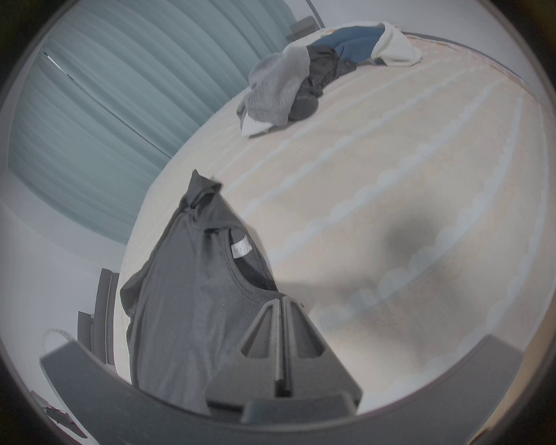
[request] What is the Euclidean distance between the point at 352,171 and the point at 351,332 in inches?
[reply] approximately 5.8 inches
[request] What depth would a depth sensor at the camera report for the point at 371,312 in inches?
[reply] approximately 3.5 inches
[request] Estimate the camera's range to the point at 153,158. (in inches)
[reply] approximately 44.2 inches
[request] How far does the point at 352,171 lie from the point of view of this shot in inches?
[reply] approximately 5.6 inches
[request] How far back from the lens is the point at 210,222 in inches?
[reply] approximately 7.7 inches
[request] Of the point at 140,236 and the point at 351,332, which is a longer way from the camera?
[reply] the point at 140,236
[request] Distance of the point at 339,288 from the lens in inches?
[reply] approximately 4.3 inches
